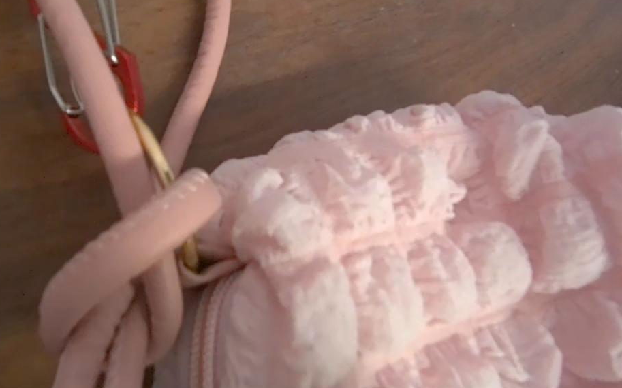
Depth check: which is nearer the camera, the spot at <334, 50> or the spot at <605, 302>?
Comparing the spot at <334, 50> with the spot at <605, 302>, the nearer to the camera is the spot at <605, 302>.
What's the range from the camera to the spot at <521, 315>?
Seen from the camera, the spot at <521, 315> lies at a depth of 13.9 cm.
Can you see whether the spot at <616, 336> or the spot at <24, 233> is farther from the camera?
Looking at the spot at <616, 336> and the spot at <24, 233>, the one further back is the spot at <616, 336>.
